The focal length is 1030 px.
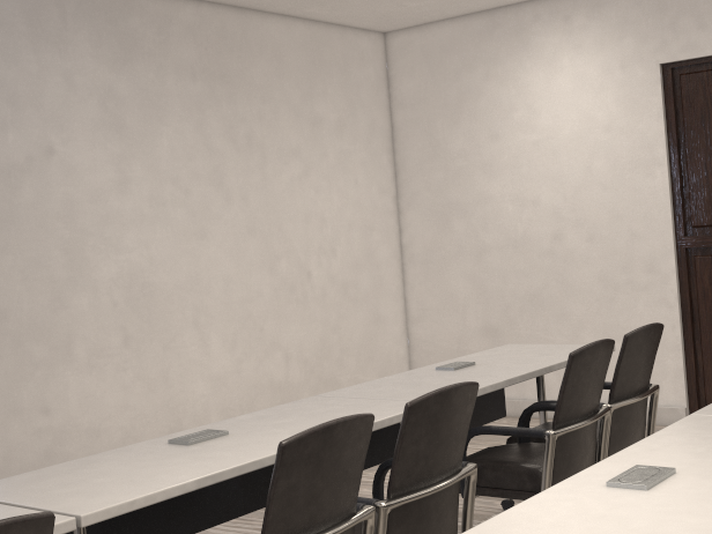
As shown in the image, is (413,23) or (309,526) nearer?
(309,526)

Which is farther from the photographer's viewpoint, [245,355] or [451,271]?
[451,271]

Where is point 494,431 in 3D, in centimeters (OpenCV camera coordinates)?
(51, 61, 380)

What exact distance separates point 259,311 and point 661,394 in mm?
2680

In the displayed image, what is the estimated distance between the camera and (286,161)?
22.8 ft

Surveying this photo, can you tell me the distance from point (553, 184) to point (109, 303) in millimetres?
3140

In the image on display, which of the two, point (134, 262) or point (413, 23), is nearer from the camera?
point (134, 262)

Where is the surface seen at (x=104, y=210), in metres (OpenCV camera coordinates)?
(-1.40, -0.31, 5.75)

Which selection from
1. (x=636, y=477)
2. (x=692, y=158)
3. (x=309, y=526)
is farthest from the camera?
(x=692, y=158)

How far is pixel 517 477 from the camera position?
151 inches

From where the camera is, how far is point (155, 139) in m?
6.05

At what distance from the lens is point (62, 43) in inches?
219

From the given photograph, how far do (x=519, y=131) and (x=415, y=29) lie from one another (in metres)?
1.20

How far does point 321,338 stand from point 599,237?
202cm

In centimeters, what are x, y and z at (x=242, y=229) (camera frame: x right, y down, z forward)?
(-73, -24, 659)

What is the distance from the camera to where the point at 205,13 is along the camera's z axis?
6.40 metres

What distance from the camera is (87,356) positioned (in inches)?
222

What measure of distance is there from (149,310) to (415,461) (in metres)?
3.31

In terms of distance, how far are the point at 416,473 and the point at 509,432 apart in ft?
2.80

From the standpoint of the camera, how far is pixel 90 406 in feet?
18.5

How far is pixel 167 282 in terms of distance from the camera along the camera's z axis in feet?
20.0

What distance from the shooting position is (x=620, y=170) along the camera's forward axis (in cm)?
676

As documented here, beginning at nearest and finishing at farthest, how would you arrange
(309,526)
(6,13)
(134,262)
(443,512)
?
(309,526) → (443,512) → (6,13) → (134,262)
